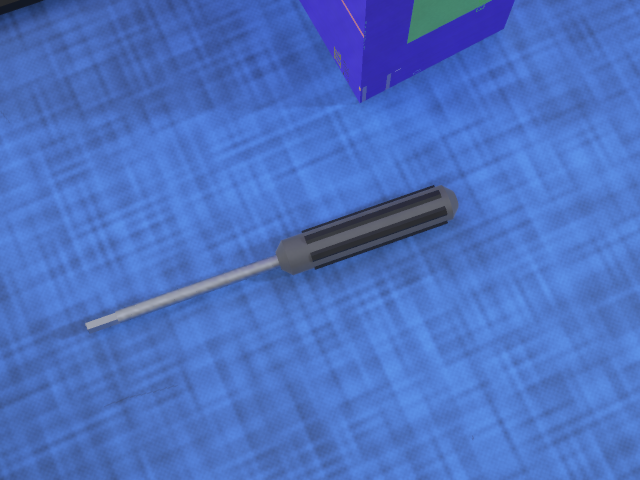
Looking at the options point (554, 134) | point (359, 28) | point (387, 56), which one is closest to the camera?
point (359, 28)

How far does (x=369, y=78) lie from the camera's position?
30.1 cm

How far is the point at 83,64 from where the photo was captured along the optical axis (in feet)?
1.061

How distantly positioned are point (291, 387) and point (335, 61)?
4.32 inches

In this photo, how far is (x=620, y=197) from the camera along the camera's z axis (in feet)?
1.015

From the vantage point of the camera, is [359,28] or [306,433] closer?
[359,28]

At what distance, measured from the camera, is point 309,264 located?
0.296 metres

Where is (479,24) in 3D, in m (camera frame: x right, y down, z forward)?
(0.051, -0.069, 0.307)

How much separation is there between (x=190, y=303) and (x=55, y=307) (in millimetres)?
43

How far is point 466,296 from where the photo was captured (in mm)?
303

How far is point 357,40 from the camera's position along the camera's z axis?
27.7 cm

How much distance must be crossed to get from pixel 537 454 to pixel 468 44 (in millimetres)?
135

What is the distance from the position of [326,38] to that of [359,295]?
8.6 centimetres

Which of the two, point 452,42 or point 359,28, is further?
point 452,42

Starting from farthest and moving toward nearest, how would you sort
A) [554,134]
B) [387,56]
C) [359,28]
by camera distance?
[554,134], [387,56], [359,28]

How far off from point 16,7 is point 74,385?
13.1cm

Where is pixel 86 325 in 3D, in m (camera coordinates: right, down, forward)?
(-0.072, 0.026, 0.295)

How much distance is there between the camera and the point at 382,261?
1.004 feet

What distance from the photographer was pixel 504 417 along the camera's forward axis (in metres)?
0.294

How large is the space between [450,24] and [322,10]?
0.133ft

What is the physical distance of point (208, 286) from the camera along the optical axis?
0.973ft

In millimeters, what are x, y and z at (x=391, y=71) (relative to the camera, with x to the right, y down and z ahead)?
(23, -54, 305)
